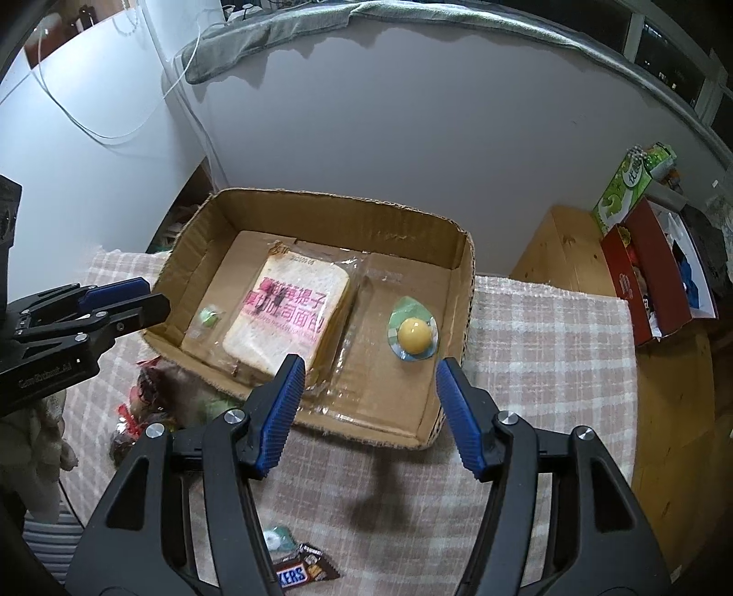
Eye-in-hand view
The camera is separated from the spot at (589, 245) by 55 cm.
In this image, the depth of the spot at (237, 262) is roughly 28 cm.
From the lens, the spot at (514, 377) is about 21 cm away.
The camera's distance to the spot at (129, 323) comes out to 12 cm.
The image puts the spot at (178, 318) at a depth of 24 cm.
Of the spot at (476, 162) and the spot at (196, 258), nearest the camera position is the spot at (196, 258).
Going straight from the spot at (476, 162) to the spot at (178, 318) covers 65 cm.
